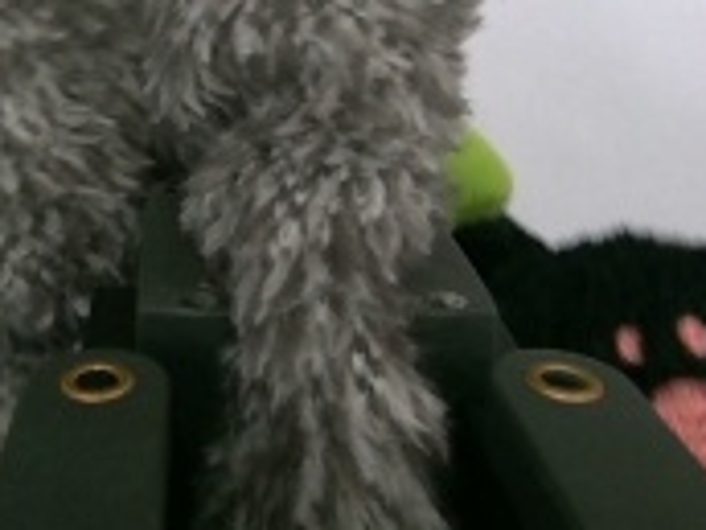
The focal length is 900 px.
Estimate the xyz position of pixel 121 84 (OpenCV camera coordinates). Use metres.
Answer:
(-0.025, -0.019, 0.091)

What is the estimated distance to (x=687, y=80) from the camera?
0.235 m

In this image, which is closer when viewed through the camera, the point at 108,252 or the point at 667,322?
the point at 108,252

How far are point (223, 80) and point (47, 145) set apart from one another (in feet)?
0.068

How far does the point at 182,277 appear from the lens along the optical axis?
82 mm

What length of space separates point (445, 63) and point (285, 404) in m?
0.037

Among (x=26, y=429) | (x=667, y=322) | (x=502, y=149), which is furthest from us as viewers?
(x=502, y=149)

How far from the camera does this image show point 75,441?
6.4 centimetres

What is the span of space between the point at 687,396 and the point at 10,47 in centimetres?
9.1

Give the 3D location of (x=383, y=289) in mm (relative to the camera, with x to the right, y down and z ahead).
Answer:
(2, 2, 78)

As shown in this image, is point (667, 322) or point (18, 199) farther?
point (667, 322)

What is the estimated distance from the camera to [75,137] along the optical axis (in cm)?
9.0

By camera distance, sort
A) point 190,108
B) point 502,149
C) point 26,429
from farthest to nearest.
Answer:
point 502,149 > point 190,108 > point 26,429

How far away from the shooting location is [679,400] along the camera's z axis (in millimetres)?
119

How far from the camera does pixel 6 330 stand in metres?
0.090

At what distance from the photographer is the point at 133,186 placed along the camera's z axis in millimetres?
92

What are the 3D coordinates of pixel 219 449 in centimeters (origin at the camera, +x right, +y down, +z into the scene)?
(-1.2, 1.6, 7.6)

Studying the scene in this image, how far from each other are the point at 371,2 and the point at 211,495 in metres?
0.048

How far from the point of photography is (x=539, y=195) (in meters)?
0.226

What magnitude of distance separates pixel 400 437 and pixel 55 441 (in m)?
0.027

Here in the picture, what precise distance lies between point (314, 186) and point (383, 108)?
1.0 cm

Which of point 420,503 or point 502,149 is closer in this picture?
point 420,503

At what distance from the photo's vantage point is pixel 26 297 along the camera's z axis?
89mm
